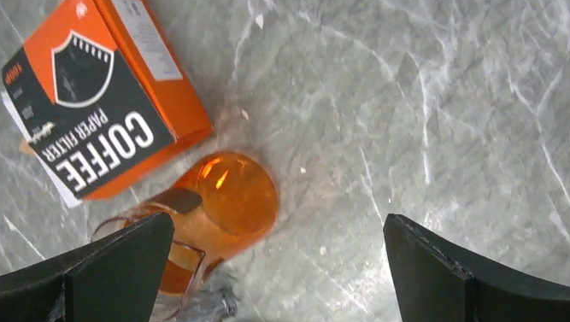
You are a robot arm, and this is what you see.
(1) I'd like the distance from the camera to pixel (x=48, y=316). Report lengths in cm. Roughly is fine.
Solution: 7cm
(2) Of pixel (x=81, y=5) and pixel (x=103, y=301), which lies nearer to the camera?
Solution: pixel (x=103, y=301)
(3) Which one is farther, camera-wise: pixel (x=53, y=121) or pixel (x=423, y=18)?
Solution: pixel (x=53, y=121)
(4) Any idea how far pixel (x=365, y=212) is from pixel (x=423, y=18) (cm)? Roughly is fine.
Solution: 15cm
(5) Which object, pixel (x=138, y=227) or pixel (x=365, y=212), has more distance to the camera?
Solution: pixel (x=365, y=212)
